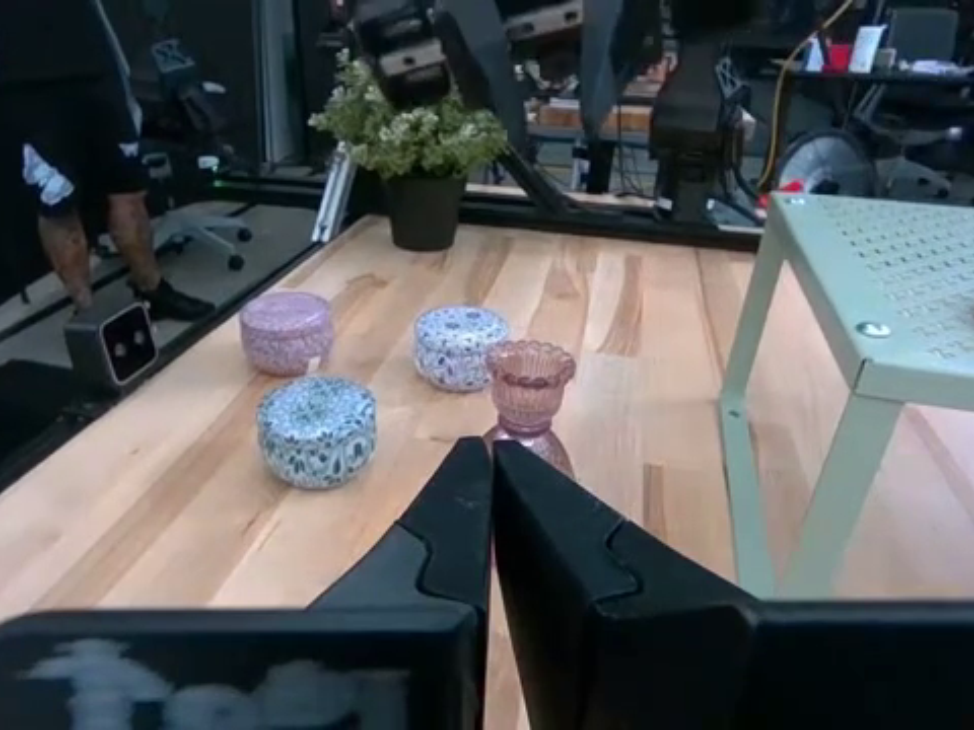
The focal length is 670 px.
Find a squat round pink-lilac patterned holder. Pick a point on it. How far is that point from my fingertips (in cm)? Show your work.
Where the fingertips would meet: at (504, 480), depth ≈ 10.9 cm
Squat round pink-lilac patterned holder: at (287, 325), depth ≈ 43.0 cm
Forward = object depth − fingertip depth = 43.0 − 10.9 = 32.1 cm
Right of the fingertips ≈ -11.0 cm
Down from the fingertips ≈ -4.6 cm
Total distance = √(forward² + right² + down²) = √(32.1² + (-11.0)² + (-4.6)²) = 34.2 cm
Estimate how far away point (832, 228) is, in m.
0.32
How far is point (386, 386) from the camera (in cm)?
44.6
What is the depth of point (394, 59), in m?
0.33
